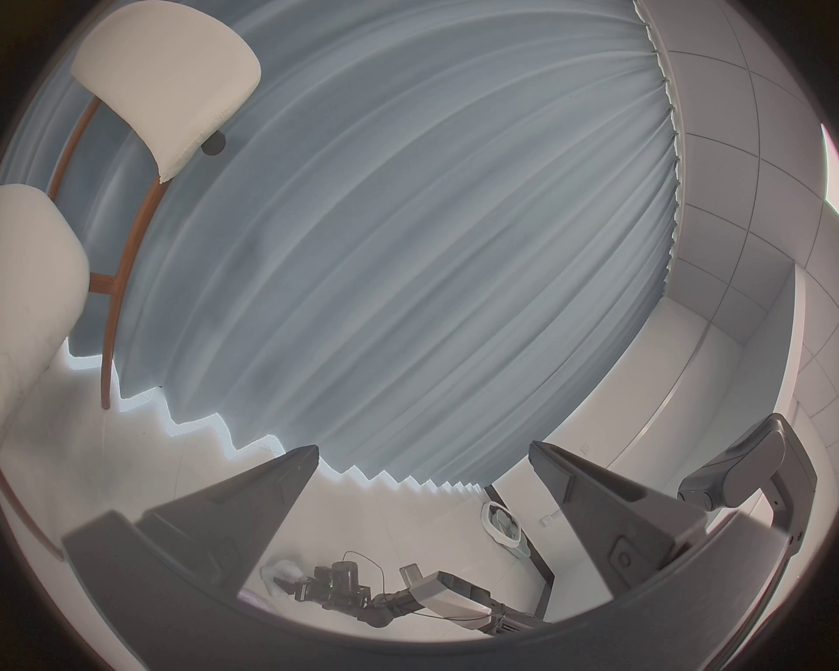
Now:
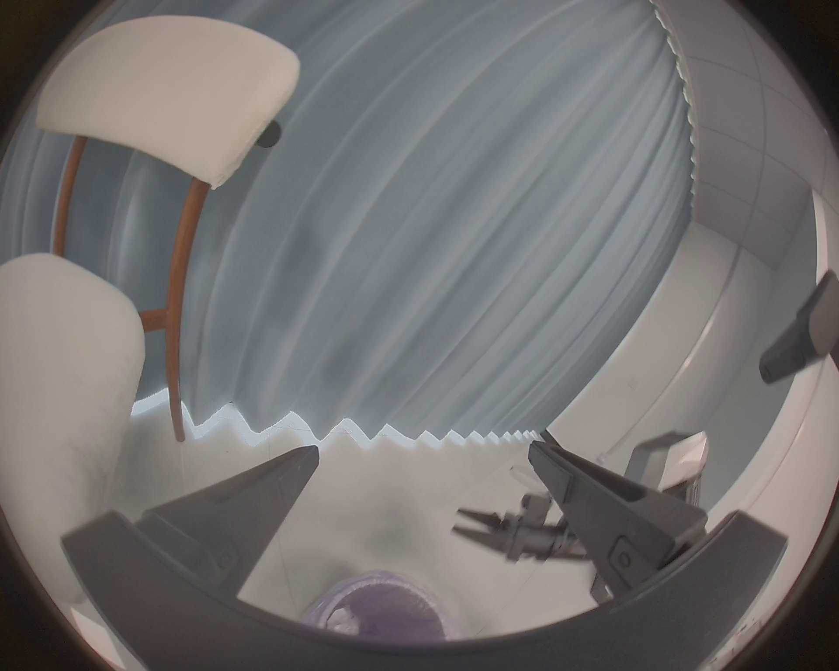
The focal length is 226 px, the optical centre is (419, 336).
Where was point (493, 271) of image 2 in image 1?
[439, 315]
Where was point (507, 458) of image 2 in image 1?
[445, 510]
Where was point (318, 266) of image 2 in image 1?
[256, 274]
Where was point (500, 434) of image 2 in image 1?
[439, 483]
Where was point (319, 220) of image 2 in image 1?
[267, 231]
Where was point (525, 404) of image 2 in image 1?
[468, 456]
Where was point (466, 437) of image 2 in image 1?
[400, 481]
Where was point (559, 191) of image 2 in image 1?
[521, 246]
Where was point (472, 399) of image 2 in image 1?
[407, 442]
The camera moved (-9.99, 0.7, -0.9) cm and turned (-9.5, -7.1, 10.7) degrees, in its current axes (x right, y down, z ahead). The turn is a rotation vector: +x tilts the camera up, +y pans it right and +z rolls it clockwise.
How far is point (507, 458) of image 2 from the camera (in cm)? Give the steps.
In image 1: (445, 510)
Lens distortion: too large to triangulate
Depth ≈ 127.5 cm
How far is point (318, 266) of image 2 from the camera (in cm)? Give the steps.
In image 1: (256, 274)
Lens distortion: too large to triangulate
Depth ≈ 39.7 cm
